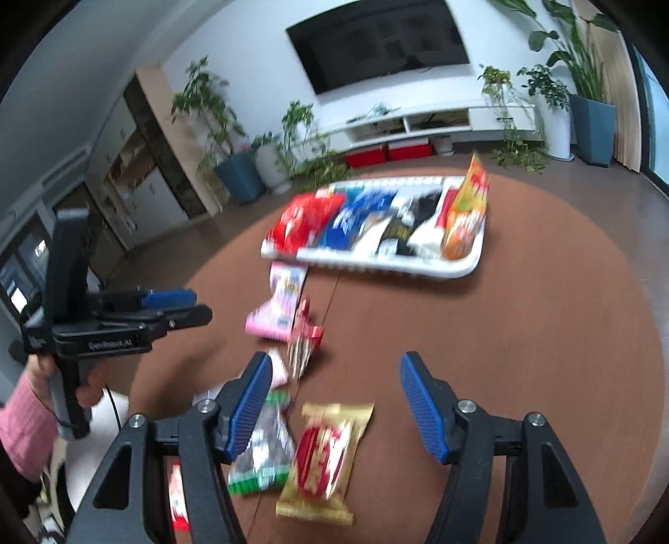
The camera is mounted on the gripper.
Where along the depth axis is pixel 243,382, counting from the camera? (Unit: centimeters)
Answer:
8.9 cm
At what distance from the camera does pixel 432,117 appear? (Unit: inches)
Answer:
66.7 in
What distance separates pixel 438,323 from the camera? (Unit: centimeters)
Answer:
20.8 cm
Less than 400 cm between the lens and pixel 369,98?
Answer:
yes
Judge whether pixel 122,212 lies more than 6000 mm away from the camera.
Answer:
no
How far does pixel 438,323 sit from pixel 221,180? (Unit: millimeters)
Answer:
2881 mm
